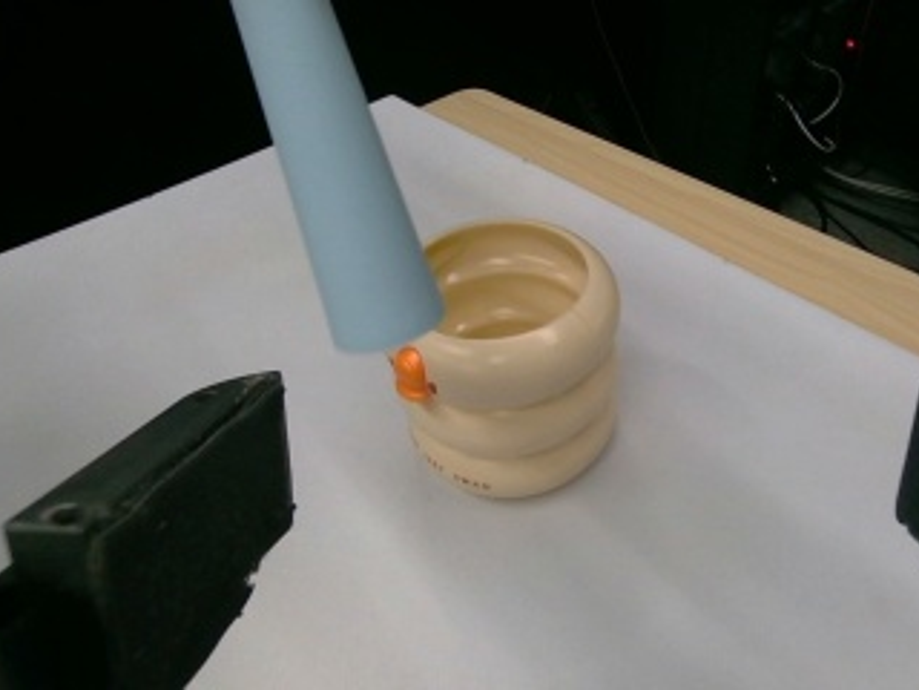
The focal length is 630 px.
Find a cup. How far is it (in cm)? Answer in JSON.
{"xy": [521, 357], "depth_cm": 23.3}
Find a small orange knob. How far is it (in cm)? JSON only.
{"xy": [412, 378], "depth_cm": 23.7}
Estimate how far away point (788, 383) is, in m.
0.33
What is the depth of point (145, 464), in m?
0.06
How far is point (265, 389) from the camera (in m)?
0.08
